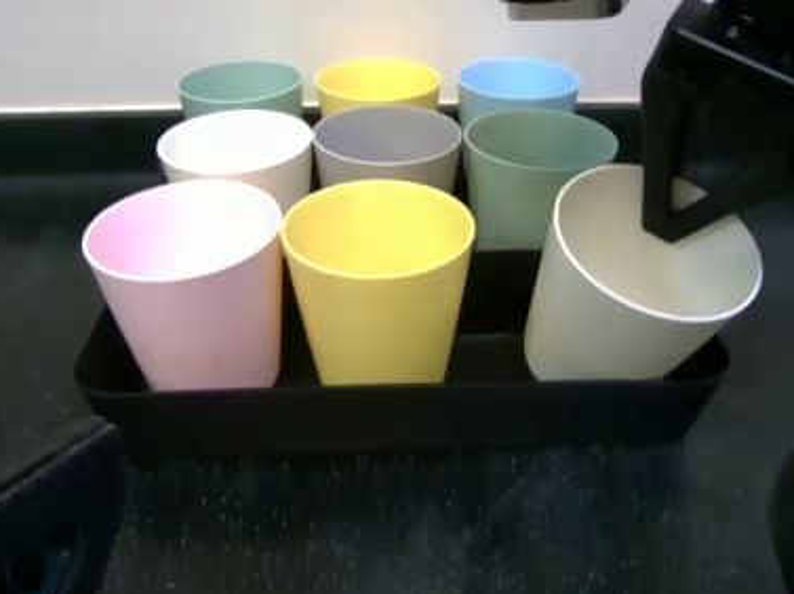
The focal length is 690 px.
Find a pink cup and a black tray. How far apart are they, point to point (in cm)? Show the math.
Pink cup: at (182, 247), depth ≈ 28.9 cm
Black tray: at (495, 409), depth ≈ 26.3 cm
Offset in the image plane ≈ 14.4 cm
Depth offset = 28.9 − 26.3 = 2.6 cm
Straight-line distance = √(offset in the image plane² + depth offset²) = √(14.4² + 2.6²) = 14.6 cm
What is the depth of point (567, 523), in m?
0.26
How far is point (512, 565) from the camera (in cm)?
24.1
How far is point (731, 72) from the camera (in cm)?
18.8
